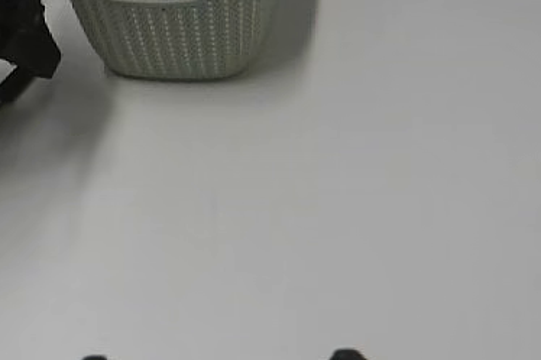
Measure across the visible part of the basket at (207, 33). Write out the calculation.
True size ≈ 13.9 cm
Edge pixels: (74, 9), (272, 9)
Apparent size = 272 - 74 = 198 px
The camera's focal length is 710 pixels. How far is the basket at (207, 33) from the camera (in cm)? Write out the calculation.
Depth = focal length * true size / apparent size = 710 * 13.9 / 198 = 49.8 cm
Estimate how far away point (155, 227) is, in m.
0.451
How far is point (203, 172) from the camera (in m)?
0.477
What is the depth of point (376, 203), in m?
0.449
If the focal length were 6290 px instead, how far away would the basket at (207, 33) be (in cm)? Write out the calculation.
Depth = focal length * true size / apparent size = 6290 * 13.9 / 198 = 441.6 cm
